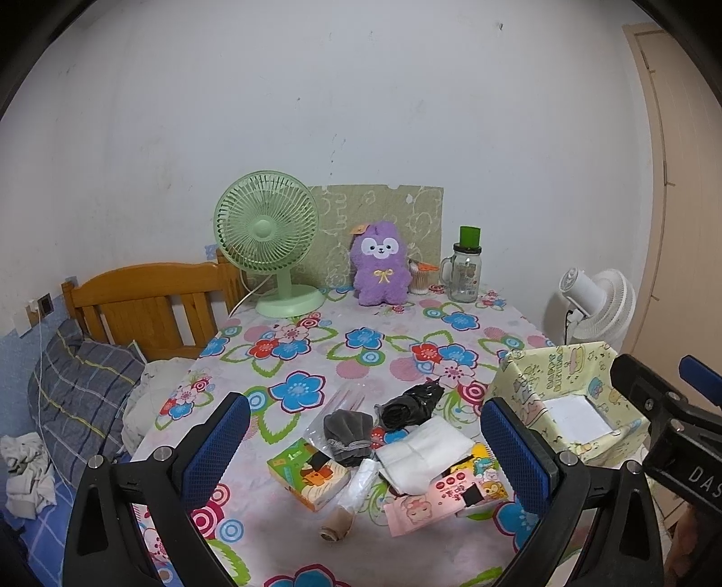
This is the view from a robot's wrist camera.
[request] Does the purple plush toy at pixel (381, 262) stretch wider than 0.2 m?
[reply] nope
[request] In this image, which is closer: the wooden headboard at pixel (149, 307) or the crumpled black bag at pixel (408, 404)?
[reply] crumpled black bag
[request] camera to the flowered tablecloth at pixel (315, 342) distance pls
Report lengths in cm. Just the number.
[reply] 51.8
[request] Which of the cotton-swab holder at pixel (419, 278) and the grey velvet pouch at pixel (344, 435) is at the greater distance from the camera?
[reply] cotton-swab holder
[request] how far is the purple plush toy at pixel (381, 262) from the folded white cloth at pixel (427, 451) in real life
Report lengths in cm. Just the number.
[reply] 48.2
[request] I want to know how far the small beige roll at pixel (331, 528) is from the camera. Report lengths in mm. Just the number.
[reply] 186
